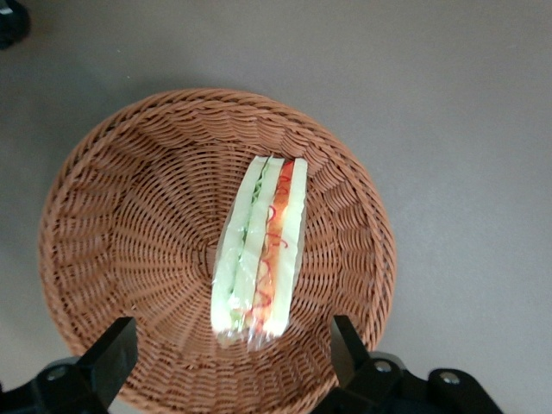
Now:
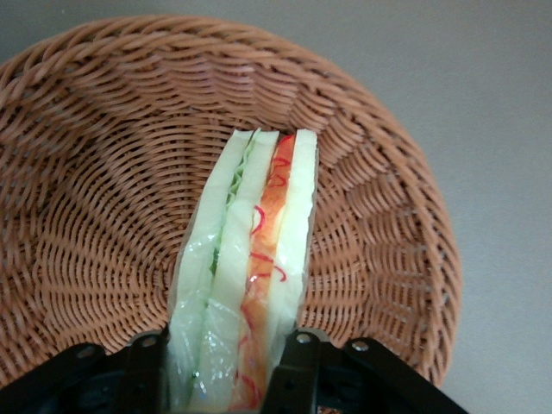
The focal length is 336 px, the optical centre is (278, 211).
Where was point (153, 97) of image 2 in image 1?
[191, 134]
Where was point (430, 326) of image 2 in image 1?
[376, 282]
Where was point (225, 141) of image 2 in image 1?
[240, 161]
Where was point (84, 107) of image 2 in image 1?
[147, 143]
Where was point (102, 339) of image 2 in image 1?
[156, 299]
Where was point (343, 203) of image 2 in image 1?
[321, 201]
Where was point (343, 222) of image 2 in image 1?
[321, 215]
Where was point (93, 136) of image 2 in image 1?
[150, 160]
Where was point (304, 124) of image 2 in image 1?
[291, 150]
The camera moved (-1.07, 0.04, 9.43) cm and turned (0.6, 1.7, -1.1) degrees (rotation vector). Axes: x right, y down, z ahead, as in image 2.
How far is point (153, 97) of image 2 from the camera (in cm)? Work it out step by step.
In image 1: (191, 134)
Lens distortion: small
Corrected for the turn = (191, 134) rotated by (-0.6, -1.7, 1.1) degrees = (182, 135)
Shift in y = 135 - 97 = 38 px
Pixels from centre = 135 - 211 = -76 px
Depth = (focal length · move down - pixels from centre · move ahead) / shift = (336 · 0.04 - (-76) · 9.43) / 38 = (13.44 - (-716.68)) / 38 = 730.12 / 38 = 19.2 cm
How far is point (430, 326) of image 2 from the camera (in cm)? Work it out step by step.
In image 1: (376, 282)
Lens distortion: small
Corrected for the turn = (376, 282) rotated by (-0.6, -1.7, 1.1) degrees = (364, 287)
Shift in x = 364 - 430 = -66 px
Pixels from centre = 364 - 278 = 86 px
Depth = (focal length · move right - pixels from centre · move ahead) / shift = (336 · (-1.07) - 86 · 9.43) / (-66) = (-359.52 - 810.98) / (-66) = -1170.5 / (-66) = 17.7 cm
